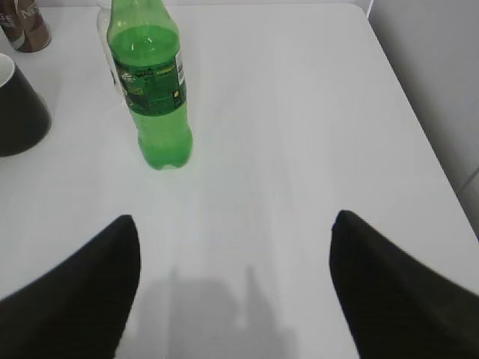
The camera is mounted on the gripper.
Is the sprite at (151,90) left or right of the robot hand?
left
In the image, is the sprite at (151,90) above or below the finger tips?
above
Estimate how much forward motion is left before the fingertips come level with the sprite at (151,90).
around 20.3 cm
